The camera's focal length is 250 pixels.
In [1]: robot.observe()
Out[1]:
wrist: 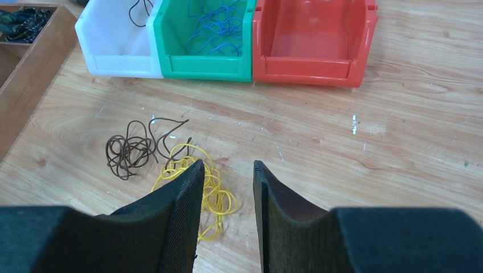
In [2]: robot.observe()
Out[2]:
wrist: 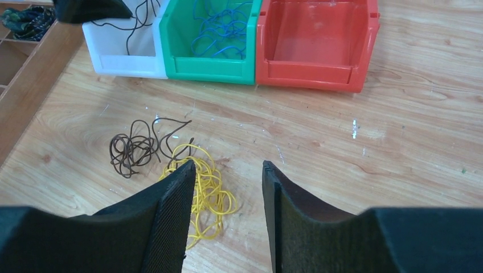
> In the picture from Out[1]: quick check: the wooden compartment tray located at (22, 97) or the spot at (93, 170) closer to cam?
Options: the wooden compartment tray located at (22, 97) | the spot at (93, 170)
the spot at (93, 170)
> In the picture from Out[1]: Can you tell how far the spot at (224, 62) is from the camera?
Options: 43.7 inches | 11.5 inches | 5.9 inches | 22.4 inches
11.5 inches
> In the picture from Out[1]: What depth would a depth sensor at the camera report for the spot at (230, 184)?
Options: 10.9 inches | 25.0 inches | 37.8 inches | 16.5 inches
10.9 inches
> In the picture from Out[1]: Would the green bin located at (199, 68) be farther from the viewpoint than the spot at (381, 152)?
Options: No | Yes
Yes
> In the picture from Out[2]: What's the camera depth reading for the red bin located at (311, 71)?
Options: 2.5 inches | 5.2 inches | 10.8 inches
10.8 inches
